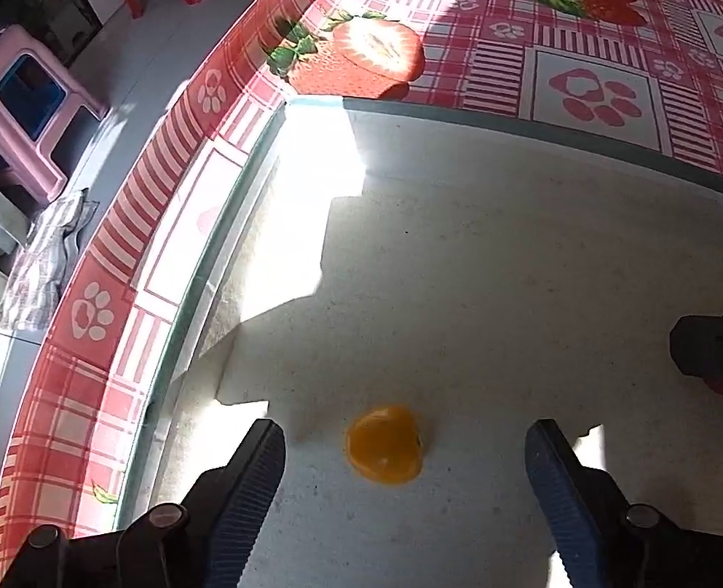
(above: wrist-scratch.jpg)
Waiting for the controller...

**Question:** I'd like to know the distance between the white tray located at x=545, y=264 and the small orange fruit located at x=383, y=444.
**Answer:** 8.3 cm.

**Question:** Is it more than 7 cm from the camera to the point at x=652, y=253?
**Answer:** Yes.

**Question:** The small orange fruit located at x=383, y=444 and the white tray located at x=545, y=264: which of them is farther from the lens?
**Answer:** The white tray.

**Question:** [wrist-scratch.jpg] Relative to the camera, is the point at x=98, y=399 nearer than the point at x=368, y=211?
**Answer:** Yes.

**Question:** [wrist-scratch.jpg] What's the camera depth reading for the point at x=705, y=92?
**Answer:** 18.0 cm.

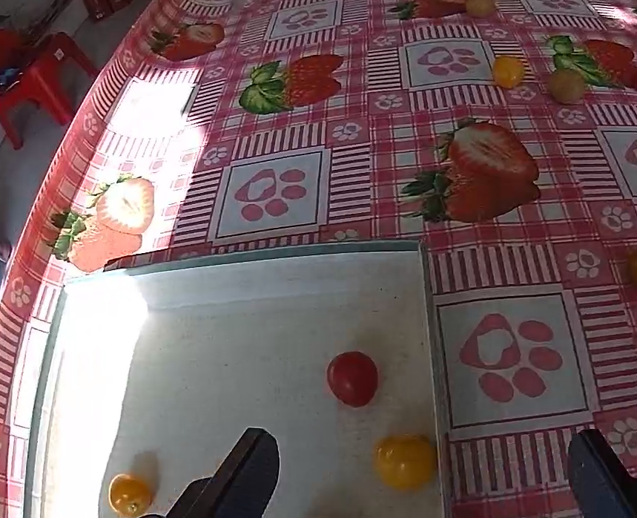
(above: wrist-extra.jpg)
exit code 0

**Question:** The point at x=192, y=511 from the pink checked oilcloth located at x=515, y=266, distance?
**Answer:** 19.5 cm.

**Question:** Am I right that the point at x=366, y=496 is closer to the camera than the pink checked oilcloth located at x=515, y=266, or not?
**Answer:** Yes.

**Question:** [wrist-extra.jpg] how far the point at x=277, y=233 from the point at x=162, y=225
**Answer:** 8.9 cm.

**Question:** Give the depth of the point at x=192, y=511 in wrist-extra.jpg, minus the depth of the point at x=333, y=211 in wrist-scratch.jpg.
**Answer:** -9.0 cm.

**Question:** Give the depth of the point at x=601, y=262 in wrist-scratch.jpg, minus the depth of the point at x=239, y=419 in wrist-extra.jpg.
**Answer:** -6.3 cm.

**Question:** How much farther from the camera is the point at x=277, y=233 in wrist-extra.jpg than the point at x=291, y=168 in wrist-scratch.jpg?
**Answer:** 9.9 cm.

